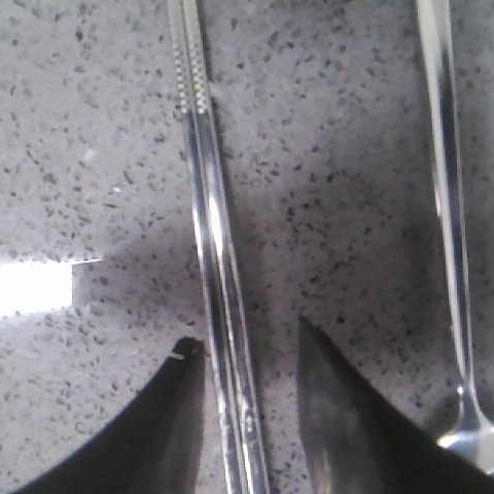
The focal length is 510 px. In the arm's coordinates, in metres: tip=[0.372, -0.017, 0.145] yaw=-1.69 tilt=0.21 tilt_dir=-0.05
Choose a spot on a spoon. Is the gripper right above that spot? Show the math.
Spoon: pixel (491, 448)
Where the gripper would land: (258, 331)
Offset right in the picture ~ 0.069 m
Offset up in the picture ~ -0.039 m
Picture right, in the arm's axes = (cos(yaw), sin(yaw)) = (cos(-1.69), sin(-1.69)) = (-0.119, -0.993)
Picture up, in the arm's axes = (-sin(yaw), cos(yaw)) = (0.993, -0.119)
Move = offset right * picture right + offset up * picture up = 0.069 * (-0.119, -0.993) + (-0.039) * (0.993, -0.119) = (-0.047, -0.064) m
Target = tip + move = (0.372, -0.017) + (-0.047, -0.064) = (0.325, -0.081) m
Distance to move = sqrt((-0.047)**2 + (-0.064)**2) = 0.079 m
Lined up (within 0.02 m)? 0.079 >= 0.02, so no
